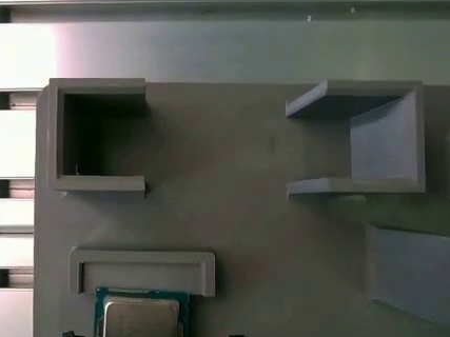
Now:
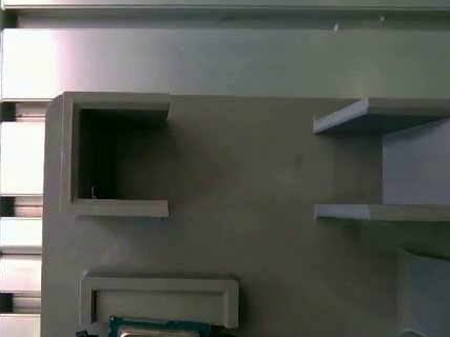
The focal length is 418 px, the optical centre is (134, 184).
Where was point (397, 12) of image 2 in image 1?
[365, 3]
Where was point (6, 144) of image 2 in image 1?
[1, 131]
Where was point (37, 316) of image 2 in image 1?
[30, 290]
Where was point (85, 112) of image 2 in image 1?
[69, 97]
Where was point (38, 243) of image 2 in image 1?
[31, 222]
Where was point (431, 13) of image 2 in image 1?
[396, 3]
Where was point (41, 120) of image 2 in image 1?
[33, 108]
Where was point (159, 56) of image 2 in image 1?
[142, 47]
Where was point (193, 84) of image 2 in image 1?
[173, 73]
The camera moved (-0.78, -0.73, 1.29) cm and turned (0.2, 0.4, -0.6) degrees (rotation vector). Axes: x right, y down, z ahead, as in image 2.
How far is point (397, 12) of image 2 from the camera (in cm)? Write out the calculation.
In image 1: (365, 3)
Lens distortion: too large to triangulate
Depth by eye ≈ 17.4 cm
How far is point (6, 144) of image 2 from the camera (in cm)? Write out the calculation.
In image 1: (1, 131)
Lens distortion: small
Corrected for the turn = (1, 131) rotated by (-0.2, -0.4, 0.6) degrees = (-2, 131)
Shift in y = 131 - 144 = -13 px
Pixels from centre = 131 - 184 = -53 px
Depth = (focal length · move down - pixels from centre · move ahead) / shift = (418 · (-0.73) - (-53) · 1.29) / (-13) = (-305.14 - (-68.37)) / (-13) = -236.77 / (-13) = 18.2 cm
